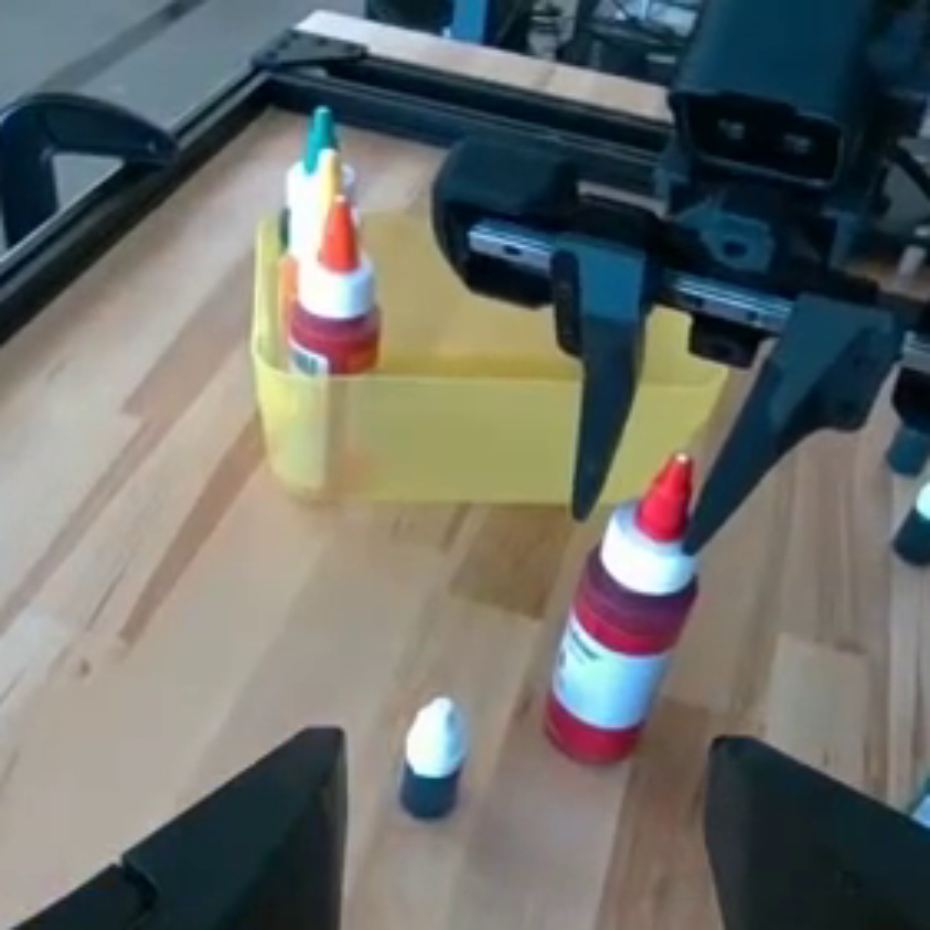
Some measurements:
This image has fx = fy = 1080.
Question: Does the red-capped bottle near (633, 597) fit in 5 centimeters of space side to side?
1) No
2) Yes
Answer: 2

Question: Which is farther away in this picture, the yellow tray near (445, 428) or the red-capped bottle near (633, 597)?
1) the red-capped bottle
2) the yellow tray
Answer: 2

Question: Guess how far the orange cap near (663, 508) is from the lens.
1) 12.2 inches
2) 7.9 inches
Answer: 1

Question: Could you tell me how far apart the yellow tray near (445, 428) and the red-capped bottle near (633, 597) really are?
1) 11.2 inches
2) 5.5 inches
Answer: 2

